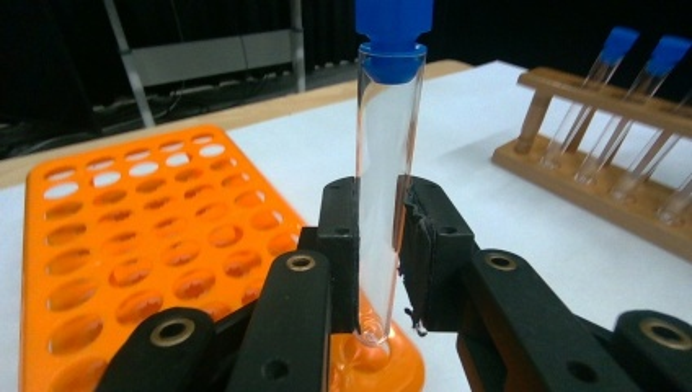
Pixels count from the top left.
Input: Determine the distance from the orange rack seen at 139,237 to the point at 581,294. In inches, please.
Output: My estimate is 10.2 in.
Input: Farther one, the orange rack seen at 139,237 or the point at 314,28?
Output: The point at 314,28 is further away.
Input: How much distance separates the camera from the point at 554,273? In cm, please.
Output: 23.1 cm, roughly.
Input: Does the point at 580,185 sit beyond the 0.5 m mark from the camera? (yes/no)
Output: no
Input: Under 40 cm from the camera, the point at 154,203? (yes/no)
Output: yes
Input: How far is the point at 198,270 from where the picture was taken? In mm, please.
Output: Around 165 mm.
